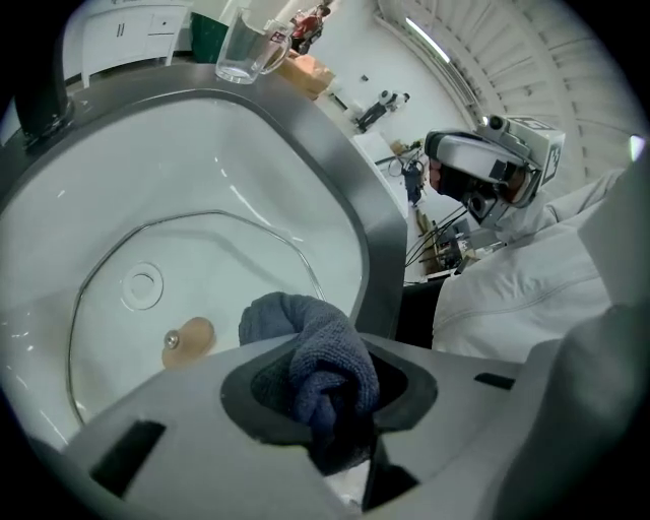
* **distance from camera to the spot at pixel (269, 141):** 16.4 cm
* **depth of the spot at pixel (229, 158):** 17.4 cm
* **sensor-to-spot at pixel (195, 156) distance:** 14.4 cm
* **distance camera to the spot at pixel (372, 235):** 21.1 cm
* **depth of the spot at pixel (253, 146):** 16.7 cm
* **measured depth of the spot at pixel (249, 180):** 19.6 cm
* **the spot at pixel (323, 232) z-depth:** 21.8 cm
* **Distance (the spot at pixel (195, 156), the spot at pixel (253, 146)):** 8.1 cm
